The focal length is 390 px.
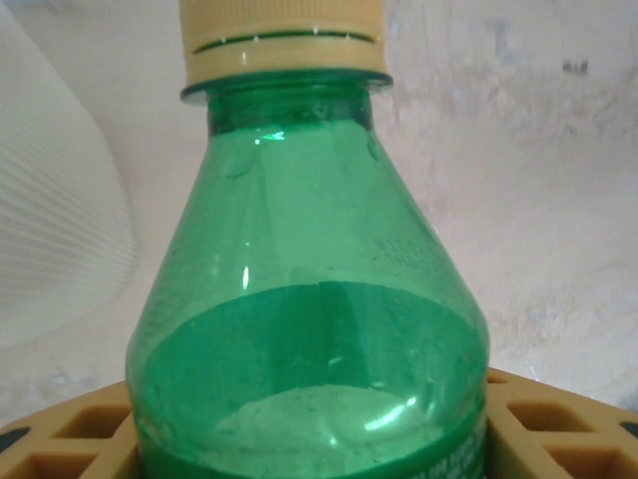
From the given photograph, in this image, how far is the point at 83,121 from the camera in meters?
0.305

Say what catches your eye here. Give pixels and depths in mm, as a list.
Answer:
- green bottle (309,329): 56 mm

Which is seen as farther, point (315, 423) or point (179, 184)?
point (179, 184)

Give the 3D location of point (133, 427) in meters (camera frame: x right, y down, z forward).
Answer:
(-0.030, 0.031, 0.063)

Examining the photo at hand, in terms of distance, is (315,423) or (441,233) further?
(441,233)

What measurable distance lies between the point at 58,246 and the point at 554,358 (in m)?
0.395

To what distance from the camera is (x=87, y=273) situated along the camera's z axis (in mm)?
270

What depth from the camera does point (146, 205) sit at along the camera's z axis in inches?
13.52

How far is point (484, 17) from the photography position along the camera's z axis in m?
0.412

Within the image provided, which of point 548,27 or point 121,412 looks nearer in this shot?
point 121,412

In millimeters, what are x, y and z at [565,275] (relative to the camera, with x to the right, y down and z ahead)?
(234, 36, 360)

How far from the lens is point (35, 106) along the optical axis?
20.9 centimetres

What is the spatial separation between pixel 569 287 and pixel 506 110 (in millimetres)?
183

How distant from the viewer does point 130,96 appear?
14.30 inches

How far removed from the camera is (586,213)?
0.374 m

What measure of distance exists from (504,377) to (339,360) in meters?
0.044

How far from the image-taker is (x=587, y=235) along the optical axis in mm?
370

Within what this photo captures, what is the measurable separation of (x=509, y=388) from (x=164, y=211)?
0.323m
